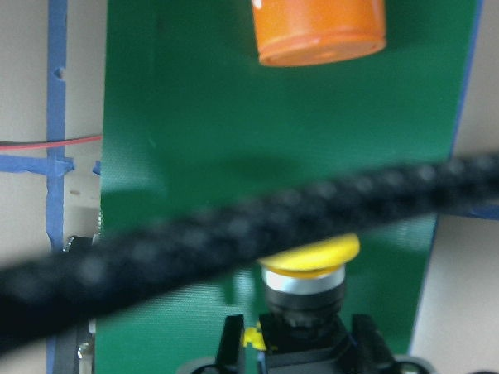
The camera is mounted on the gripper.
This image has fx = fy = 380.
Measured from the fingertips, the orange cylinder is 0.118 m away.
